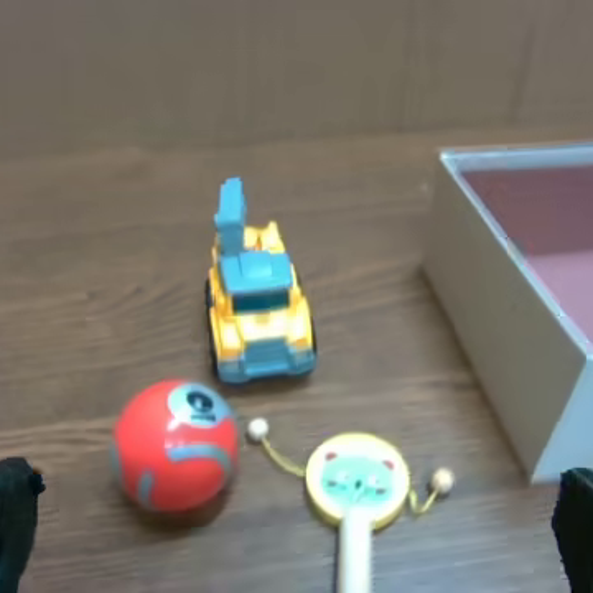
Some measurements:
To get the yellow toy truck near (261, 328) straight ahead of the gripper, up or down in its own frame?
Down
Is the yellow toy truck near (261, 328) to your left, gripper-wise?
Yes
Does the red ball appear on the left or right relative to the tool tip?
Left
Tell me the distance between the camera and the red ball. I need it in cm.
About 23.2 cm
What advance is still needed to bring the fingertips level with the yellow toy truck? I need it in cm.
About 18.9 cm
